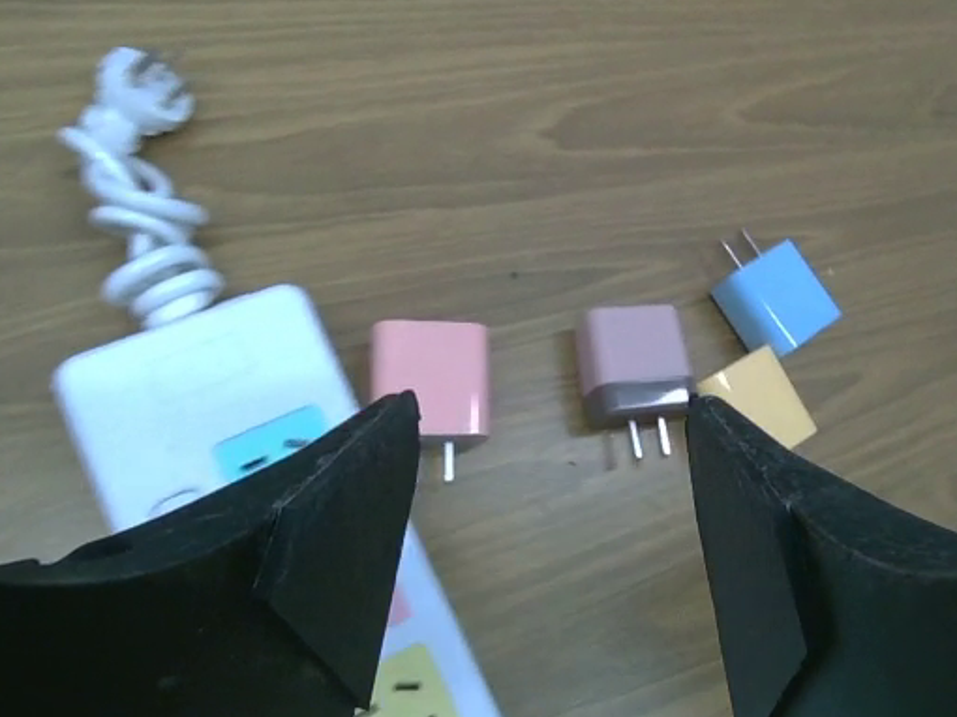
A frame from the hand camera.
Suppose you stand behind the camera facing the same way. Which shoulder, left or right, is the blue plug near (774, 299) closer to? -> Right
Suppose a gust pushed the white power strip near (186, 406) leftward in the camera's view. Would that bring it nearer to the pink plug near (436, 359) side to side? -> No
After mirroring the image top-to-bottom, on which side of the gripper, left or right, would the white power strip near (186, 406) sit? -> Left
